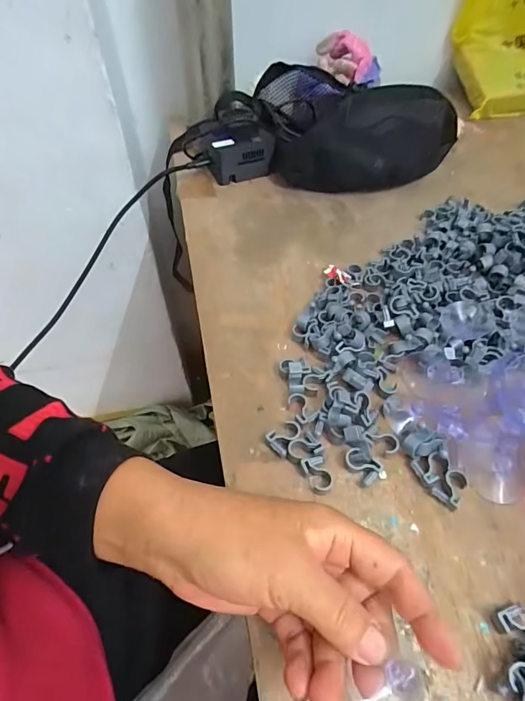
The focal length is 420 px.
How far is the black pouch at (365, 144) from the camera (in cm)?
51.7
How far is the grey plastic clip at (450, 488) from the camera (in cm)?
28.4
